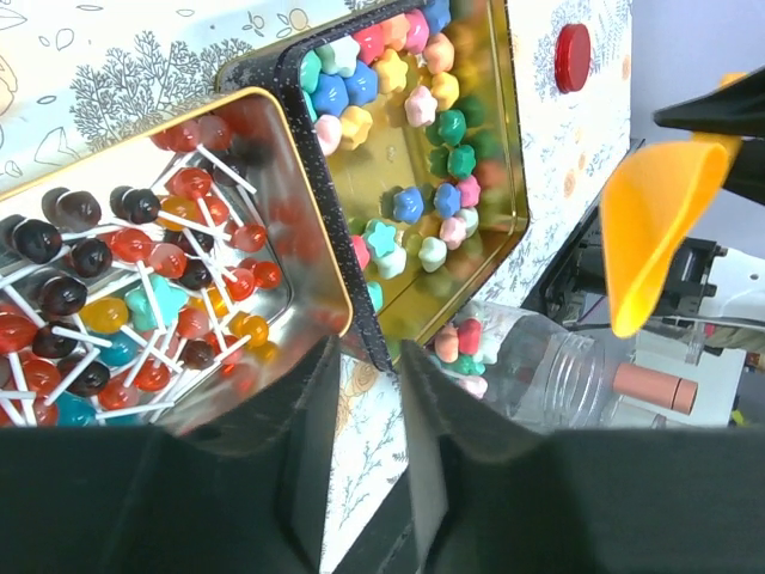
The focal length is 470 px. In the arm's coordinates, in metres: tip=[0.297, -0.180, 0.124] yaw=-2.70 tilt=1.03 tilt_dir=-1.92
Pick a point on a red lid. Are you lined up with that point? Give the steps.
Red lid: at (571, 50)
Spot straight below the gripper: (213, 300)
Error right in the image ~ 0.390 m
Error up in the image ~ 0.175 m
Image right, in the arm's axes = (cos(yaw), sin(yaw)) = (cos(-2.70), sin(-2.70)) = (-0.904, -0.427)
Image up, in the arm's axes = (-sin(yaw), cos(yaw)) = (0.427, -0.904)
Move = error right * image right + error up * image up = 0.390 * (-0.904, -0.427) + 0.175 * (0.427, -0.904) = (-0.278, -0.325) m
Target = tip + move = (0.297, -0.180) + (-0.278, -0.325) = (0.019, -0.505) m
Distance to move = sqrt((-0.278)**2 + (-0.325)**2) = 0.428 m
Lined up (within 0.02 m)? 0.428 >= 0.02, so no
